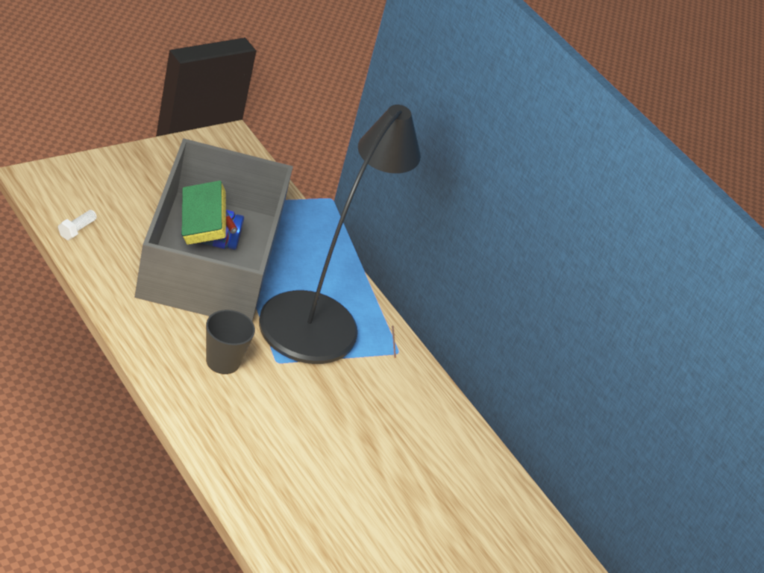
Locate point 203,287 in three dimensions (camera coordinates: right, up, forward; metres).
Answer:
(-0.294, -0.002, 2.509)

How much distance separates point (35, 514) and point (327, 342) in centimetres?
99.1

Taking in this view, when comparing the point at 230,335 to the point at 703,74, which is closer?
the point at 230,335

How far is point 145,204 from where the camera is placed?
2722 mm

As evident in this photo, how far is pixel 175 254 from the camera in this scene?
97.18 inches

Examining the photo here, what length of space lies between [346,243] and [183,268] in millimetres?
384

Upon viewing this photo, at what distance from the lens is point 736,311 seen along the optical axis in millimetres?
2389

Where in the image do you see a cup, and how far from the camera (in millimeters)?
(227, 340), 2486 millimeters

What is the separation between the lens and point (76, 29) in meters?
4.500

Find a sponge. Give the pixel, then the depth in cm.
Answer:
(204, 212), 258.3 cm

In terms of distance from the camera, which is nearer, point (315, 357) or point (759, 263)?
point (759, 263)

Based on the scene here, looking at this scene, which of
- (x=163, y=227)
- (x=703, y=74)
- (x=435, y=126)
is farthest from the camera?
(x=703, y=74)

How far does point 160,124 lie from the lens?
13.174ft

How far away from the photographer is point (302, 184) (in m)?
4.203

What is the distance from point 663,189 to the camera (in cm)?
246.2

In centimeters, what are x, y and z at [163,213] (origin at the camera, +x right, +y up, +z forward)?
(-37.3, 12.4, 259.3)

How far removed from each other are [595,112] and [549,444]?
26.48 inches

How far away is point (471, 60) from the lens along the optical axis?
2801 millimetres

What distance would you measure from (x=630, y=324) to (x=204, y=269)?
730 millimetres
